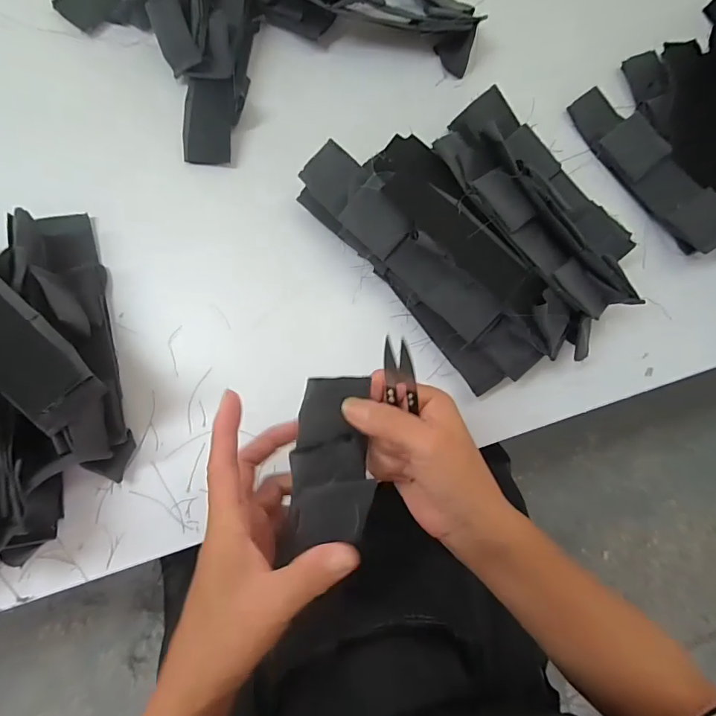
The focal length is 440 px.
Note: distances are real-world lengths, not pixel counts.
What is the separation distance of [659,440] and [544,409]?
1.073 meters

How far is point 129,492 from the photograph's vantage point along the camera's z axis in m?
0.357

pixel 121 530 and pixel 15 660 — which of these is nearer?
pixel 121 530

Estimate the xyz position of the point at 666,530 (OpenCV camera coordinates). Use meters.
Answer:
(0.843, 0.471, 1.190)

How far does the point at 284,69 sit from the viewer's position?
0.417 meters

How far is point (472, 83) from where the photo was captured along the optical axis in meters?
0.439

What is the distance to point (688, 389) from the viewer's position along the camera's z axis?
155.6 centimetres

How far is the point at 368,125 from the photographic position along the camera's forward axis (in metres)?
0.418

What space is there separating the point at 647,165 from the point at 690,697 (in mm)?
439

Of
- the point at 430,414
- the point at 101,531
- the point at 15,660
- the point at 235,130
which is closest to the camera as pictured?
the point at 430,414

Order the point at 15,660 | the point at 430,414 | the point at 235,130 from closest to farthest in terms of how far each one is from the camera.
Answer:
the point at 430,414
the point at 235,130
the point at 15,660

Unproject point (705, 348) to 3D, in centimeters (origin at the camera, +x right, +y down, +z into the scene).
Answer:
(35.0, -0.9, 43.9)

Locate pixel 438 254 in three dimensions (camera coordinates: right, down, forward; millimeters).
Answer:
(63, -82, 345)

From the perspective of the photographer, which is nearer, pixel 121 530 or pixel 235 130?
pixel 121 530

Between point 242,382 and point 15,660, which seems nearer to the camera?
point 242,382

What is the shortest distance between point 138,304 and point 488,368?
1.001 feet

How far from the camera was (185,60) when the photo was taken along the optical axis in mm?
379

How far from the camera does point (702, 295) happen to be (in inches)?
17.71

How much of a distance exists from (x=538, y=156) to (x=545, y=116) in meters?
0.081

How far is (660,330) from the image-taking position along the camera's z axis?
423mm

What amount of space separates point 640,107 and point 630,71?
4.5 cm

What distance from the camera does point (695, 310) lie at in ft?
1.447

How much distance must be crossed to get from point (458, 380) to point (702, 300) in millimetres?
284
